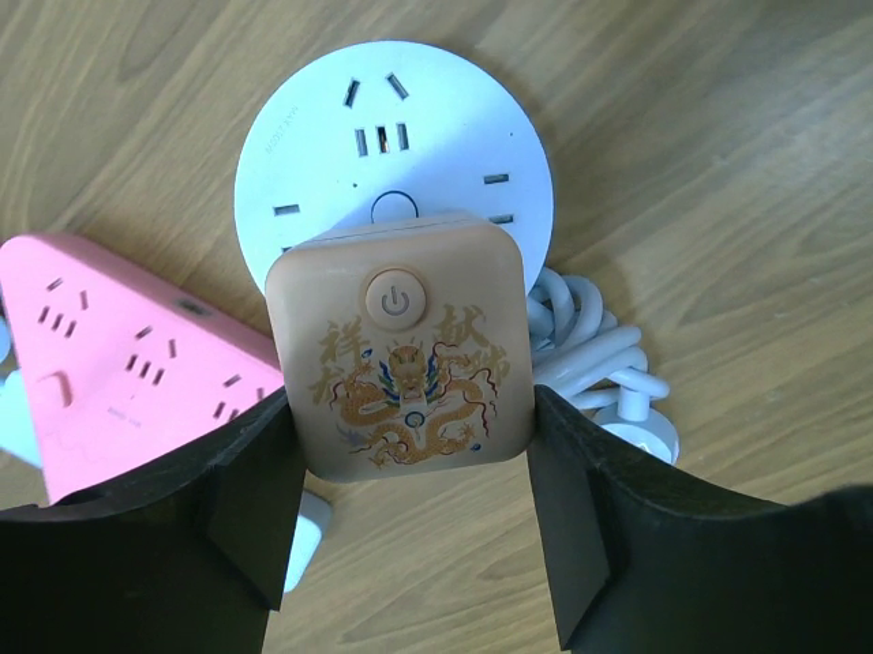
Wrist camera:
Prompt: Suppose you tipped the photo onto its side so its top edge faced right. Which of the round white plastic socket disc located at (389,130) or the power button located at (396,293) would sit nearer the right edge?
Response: the round white plastic socket disc

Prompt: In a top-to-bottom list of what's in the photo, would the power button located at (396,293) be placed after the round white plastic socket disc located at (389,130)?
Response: yes

